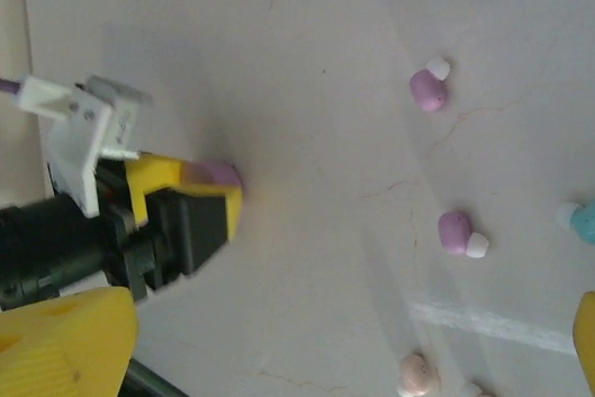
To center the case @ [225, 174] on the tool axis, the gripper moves 9.8 cm to the left and 9.5 cm down.
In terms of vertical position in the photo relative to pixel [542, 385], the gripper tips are further up.
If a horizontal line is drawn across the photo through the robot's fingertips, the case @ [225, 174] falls above it.
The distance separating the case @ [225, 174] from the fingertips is 26.2 cm.
